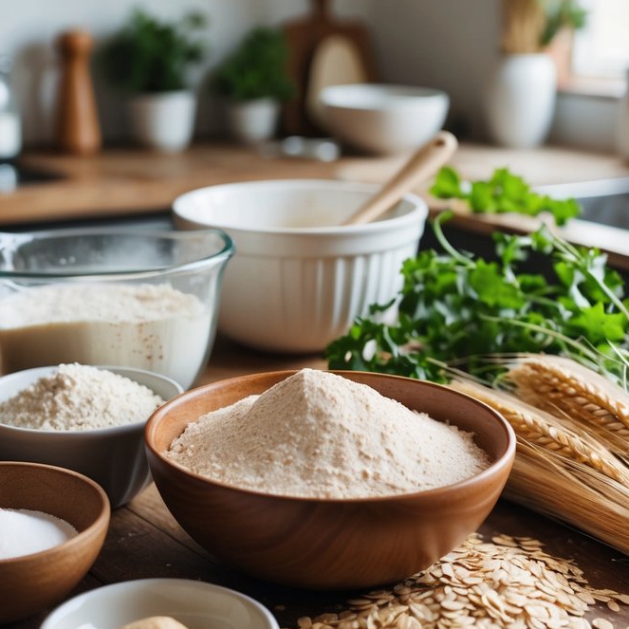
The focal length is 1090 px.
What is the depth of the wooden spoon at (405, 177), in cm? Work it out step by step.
Opposite edges: (358, 225), (451, 133)
Physical span across the view ≈ 15.4 cm
Apparent span = √((451 - 358)² + (225 - 133)²) = 131 px
Distance = focal length × physical span / apparent span = 1090 × 15.4 / 131 = 128.1 cm
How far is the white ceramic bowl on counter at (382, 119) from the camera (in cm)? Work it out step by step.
Opposite edges: (316, 113), (443, 124)
Physical span across the view ≈ 32.1 cm
Apparent span = √((443 - 316)² + (124 - 113)²) = 127 px
Distance = focal length × physical span / apparent span = 1090 × 32.1 / 127 = 275.5 cm
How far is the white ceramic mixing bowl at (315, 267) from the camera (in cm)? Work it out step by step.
Opposite edges: (172, 214), (427, 214)
Physical span across the view ≈ 27.5 cm
Apparent span = 427 - 172 = 255 px
Distance = focal length × physical span / apparent span = 1090 × 27.5 / 255 = 117.5 cm
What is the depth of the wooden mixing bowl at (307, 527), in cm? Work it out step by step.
Opposite edges: (147, 455), (514, 455)
Physical span across the view ≈ 23.3 cm
Apparent span = 514 - 147 = 367 px
Distance = focal length × physical span / apparent span = 1090 × 23.3 / 367 = 69.2 cm
